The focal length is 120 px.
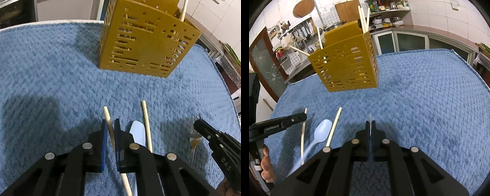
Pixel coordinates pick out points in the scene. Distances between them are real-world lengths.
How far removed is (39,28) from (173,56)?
0.31 m

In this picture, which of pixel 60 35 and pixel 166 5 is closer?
pixel 166 5

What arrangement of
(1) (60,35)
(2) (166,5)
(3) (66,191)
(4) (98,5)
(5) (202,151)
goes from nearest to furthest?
(3) (66,191), (2) (166,5), (5) (202,151), (1) (60,35), (4) (98,5)

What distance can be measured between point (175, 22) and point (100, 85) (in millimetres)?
151

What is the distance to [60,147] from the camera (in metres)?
0.13

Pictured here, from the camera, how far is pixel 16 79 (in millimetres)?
144

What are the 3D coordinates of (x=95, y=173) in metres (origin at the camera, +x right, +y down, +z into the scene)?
(-0.029, 0.094, 0.126)

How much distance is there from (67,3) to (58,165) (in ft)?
3.58

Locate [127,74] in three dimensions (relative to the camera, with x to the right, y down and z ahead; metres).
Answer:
(0.013, -0.044, 0.220)

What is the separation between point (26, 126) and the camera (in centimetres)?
12.2

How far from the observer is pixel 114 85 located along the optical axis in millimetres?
197

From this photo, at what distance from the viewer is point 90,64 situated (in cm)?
20.5

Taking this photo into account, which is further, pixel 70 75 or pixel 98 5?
pixel 98 5

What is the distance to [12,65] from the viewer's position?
15.0 cm

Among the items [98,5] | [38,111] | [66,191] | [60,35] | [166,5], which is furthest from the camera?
[98,5]

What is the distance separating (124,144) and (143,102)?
4.64 inches

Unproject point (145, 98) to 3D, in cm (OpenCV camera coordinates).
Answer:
(4.2, 0.0, 20.5)

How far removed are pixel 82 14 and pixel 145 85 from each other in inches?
43.20

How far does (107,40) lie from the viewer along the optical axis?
6.17 inches

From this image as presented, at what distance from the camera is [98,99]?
0.578 feet

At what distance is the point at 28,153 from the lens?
0.11m

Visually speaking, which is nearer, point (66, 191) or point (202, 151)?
point (66, 191)

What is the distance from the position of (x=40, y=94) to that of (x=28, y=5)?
2.908 ft
